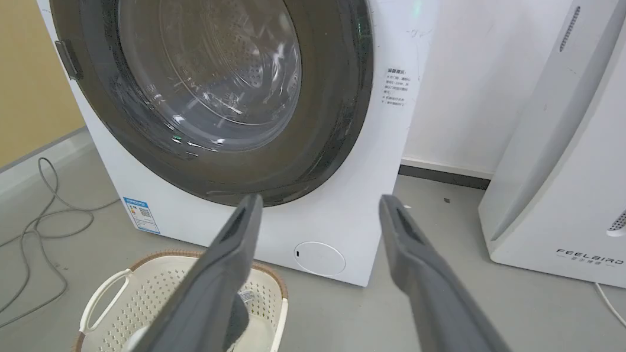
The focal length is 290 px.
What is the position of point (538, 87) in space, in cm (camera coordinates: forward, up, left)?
(61.7, 19.1, -48.8)

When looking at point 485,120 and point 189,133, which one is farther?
point 485,120

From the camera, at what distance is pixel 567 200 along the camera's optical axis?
553mm

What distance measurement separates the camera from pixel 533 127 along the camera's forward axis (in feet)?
2.018

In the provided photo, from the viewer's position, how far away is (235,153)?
49.2 centimetres

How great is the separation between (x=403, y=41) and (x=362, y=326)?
53.2 cm

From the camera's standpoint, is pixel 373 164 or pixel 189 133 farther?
pixel 189 133

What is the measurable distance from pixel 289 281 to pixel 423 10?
58.0cm

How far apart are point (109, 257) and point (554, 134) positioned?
3.357ft

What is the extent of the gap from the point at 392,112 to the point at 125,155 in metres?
0.528

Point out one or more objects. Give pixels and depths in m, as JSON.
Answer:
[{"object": "door", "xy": [328, 95], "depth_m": 0.374}]

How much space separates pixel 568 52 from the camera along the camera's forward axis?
1.721 ft

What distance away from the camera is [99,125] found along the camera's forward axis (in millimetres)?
563

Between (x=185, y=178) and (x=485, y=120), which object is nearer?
(x=185, y=178)

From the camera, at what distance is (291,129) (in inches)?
17.06

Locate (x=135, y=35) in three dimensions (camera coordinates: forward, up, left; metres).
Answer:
(0.463, 0.223, 0.280)

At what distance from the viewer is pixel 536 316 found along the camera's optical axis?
60.9 centimetres

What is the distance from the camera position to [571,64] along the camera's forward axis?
508mm
